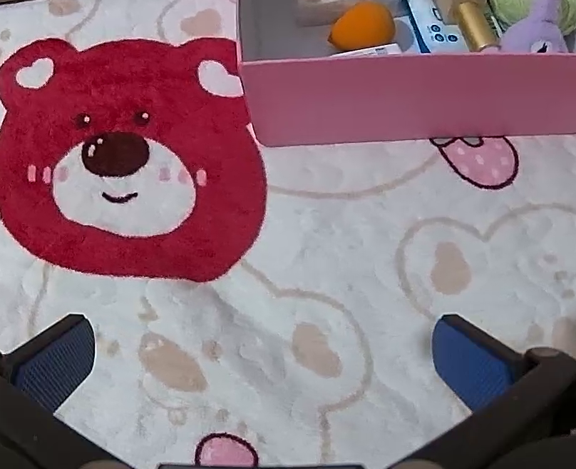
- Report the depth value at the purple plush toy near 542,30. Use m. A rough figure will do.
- About 0.34 metres.
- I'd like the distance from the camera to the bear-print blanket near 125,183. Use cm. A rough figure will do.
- Maybe 38 centimetres.
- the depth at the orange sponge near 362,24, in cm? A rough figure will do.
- Somewhere near 39 centimetres.
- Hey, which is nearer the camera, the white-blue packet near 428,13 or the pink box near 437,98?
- The pink box is in front.
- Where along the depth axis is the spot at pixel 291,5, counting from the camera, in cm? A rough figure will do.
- It's roughly 43 centimetres from the lens.
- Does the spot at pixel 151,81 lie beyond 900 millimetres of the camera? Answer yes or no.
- No
